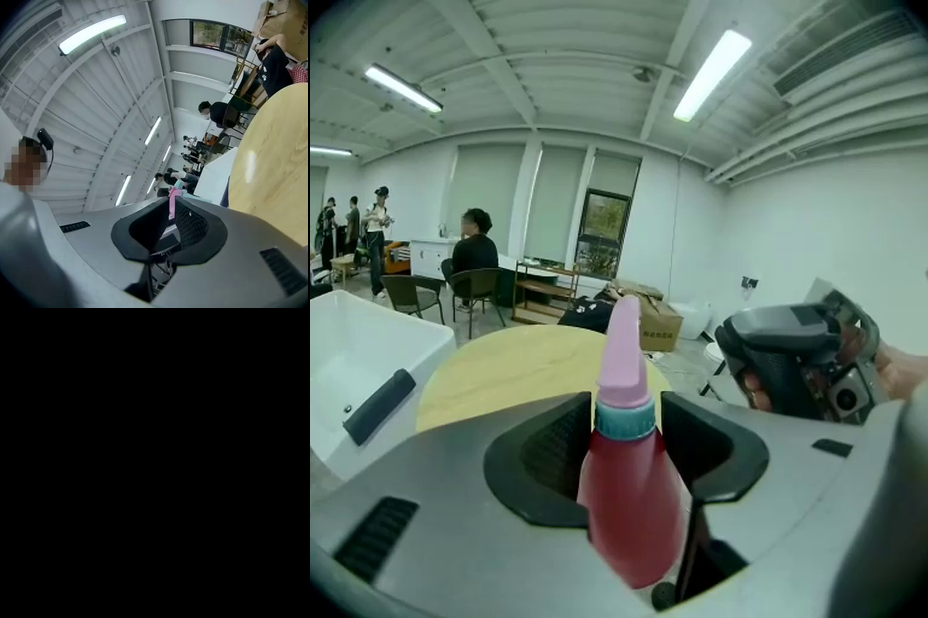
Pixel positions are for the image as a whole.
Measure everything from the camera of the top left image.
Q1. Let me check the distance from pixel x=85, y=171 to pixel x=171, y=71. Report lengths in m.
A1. 3.736 metres

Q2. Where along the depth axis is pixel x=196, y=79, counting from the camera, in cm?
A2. 203.1 centimetres

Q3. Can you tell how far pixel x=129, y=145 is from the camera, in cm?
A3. 283.9 centimetres

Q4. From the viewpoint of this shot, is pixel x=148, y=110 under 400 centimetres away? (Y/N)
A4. Y

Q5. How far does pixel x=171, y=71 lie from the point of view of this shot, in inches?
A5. 91.5 inches

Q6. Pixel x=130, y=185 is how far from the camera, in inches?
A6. 144.8 inches

